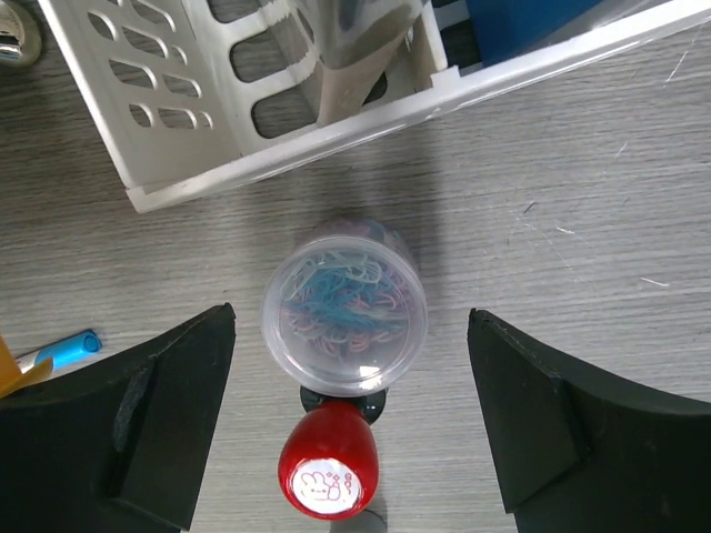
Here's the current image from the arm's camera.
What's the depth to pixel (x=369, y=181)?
It's roughly 19.0 centimetres from the lens.
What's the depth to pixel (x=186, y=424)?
It's roughly 10.9 centimetres from the lens.
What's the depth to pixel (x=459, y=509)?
It's roughly 23.5 centimetres from the lens.
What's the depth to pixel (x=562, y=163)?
It's roughly 18.2 centimetres from the lens.
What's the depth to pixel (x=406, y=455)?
It's roughly 22.9 centimetres from the lens.
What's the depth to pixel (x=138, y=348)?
It's roughly 10.4 centimetres from the lens.
